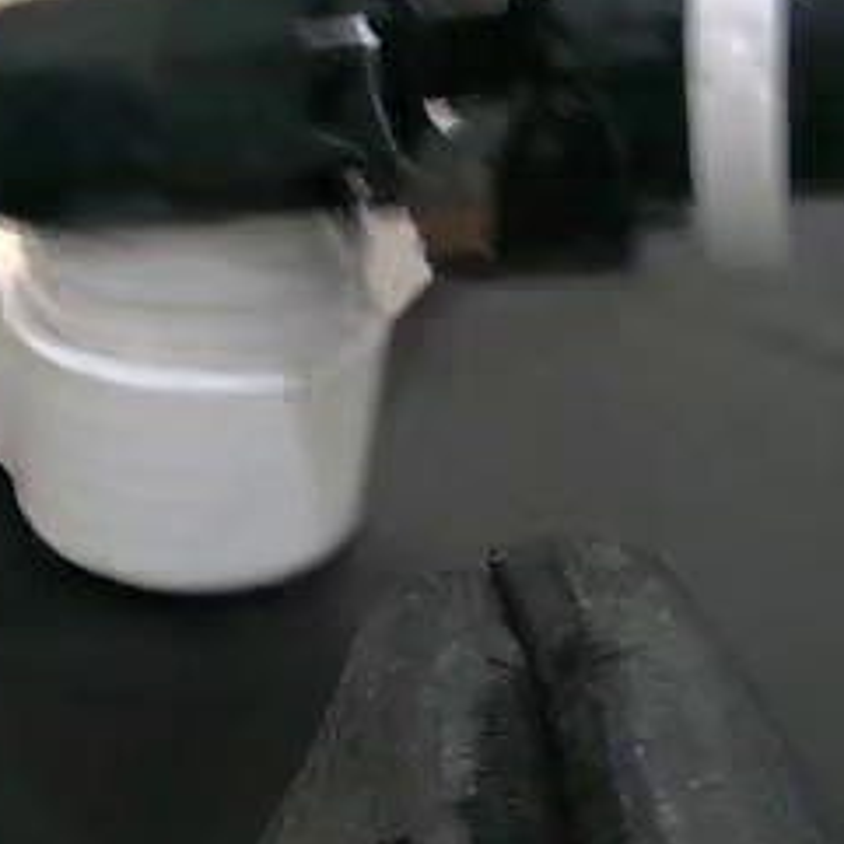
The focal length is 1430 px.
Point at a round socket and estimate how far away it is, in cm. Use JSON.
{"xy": [197, 418], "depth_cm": 22.3}
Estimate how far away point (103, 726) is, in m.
0.218
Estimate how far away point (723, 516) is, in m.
0.290
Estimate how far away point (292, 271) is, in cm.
21.3
